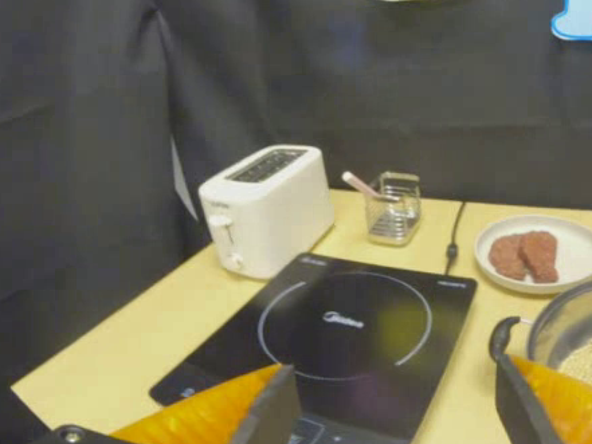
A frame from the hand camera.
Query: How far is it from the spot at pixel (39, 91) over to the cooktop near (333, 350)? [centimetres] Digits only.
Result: 85.7
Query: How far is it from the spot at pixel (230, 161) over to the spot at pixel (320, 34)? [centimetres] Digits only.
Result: 44.2
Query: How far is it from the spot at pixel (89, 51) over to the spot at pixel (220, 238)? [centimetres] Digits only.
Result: 62.3
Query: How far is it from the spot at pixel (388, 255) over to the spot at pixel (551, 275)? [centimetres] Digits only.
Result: 26.6
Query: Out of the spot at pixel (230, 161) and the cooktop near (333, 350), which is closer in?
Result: cooktop near (333, 350)
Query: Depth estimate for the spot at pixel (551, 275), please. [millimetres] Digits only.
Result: 521
